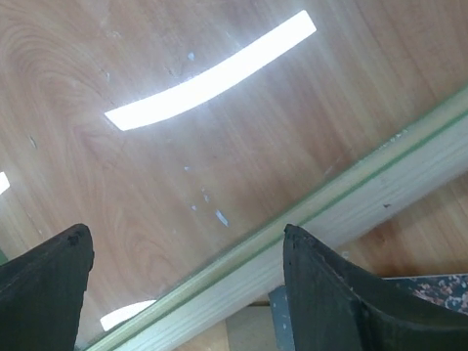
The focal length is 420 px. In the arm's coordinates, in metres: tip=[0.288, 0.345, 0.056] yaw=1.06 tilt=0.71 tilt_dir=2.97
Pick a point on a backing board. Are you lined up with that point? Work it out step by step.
Backing board: at (248, 329)
Going straight down, the gripper lands at: (212, 206)
Gap right in the image ≈ 0.017 m
Gap up in the image ≈ -0.057 m
Image right, in the arm's axes = (cos(yaw), sin(yaw)) = (cos(1.06), sin(1.06)) = (0.489, 0.872)
Image up, in the arm's axes = (-sin(yaw), cos(yaw)) = (-0.872, 0.489)
Move = gap right × image right + gap up × image up = 0.017 × (0.489, 0.872) + (-0.057) × (-0.872, 0.489) = (0.058, -0.013) m
Target = tip + move = (0.288, 0.345) + (0.058, -0.013) = (0.346, 0.332) m
Distance to move = √(0.058² + (-0.013)²) = 0.059 m
Lined up (within 0.02 m)? 0.059 ≥ 0.02, so no
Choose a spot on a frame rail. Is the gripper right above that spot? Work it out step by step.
Frame rail: at (424, 144)
Going straight down, the gripper lands at: (212, 206)
Gap right in the image ≈ 0.078 m
Gap up in the image ≈ 0.032 m
Image right, in the arm's axes = (cos(yaw), sin(yaw)) = (cos(1.06), sin(1.06)) = (0.489, 0.872)
Image up, in the arm's axes = (-sin(yaw), cos(yaw)) = (-0.872, 0.489)
Move = gap right × image right + gap up × image up = 0.078 × (0.489, 0.872) + 0.032 × (-0.872, 0.489) = (0.010, 0.084) m
Target = tip + move = (0.288, 0.345) + (0.010, 0.084) = (0.298, 0.429) m
Distance to move = √(0.010² + 0.084²) = 0.085 m
Lined up (within 0.02 m)? 0.085 ≥ 0.02, so no
